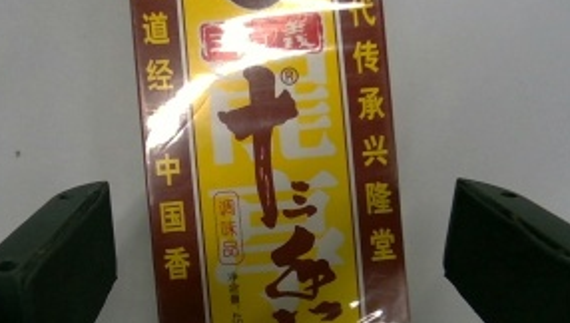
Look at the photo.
Query: Along the viewing direction, how far away is the box at 272,140, in centimetres? No need to be exact. Answer in a sentence.
Result: The depth of the box at 272,140 is 10 centimeters.
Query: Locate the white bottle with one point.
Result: I can't see the white bottle here.
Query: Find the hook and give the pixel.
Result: I don't see the hook anywhere in the frame.
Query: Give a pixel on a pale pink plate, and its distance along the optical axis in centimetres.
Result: I don't see a pale pink plate.
